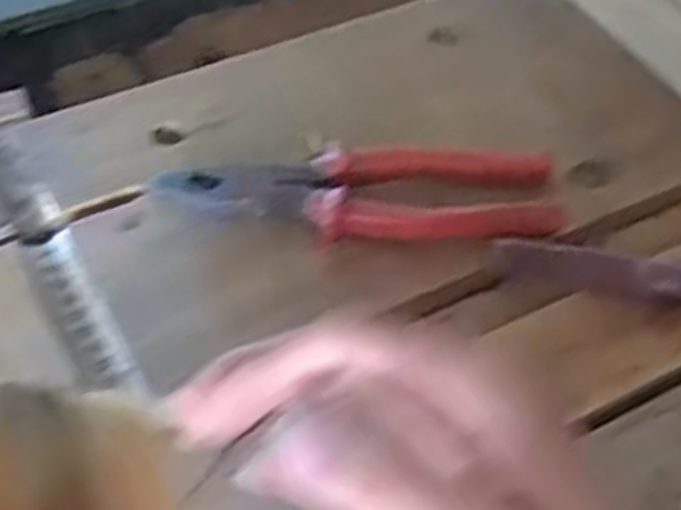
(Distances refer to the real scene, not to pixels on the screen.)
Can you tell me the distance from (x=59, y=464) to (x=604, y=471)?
206 millimetres

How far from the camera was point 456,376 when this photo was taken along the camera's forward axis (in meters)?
0.234

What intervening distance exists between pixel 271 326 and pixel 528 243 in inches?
4.61

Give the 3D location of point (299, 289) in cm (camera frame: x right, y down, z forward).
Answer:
(-1.8, 1.5, 43.4)

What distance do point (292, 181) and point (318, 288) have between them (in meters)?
0.054

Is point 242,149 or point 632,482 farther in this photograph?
point 242,149

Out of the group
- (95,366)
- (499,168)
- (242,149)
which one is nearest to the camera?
(95,366)

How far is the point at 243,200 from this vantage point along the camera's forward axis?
0.449m

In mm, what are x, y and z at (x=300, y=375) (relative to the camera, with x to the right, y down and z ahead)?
(-10, 30, 243)

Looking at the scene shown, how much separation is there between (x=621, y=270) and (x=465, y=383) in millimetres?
197

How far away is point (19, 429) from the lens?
237mm

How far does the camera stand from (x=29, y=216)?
1.516 ft

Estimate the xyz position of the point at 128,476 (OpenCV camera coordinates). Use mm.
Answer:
(-55, 57, 254)

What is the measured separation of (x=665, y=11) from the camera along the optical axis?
49.2cm

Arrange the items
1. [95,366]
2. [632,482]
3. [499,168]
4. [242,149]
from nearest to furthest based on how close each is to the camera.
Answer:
[632,482] → [95,366] → [499,168] → [242,149]

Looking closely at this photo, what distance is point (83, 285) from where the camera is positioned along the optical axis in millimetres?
433

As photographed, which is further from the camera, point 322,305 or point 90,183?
point 90,183

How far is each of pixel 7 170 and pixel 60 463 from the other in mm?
270

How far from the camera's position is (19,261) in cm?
44.2

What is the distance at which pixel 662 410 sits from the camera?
0.385 meters

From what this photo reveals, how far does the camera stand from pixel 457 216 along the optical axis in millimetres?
434

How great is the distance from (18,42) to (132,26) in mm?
81
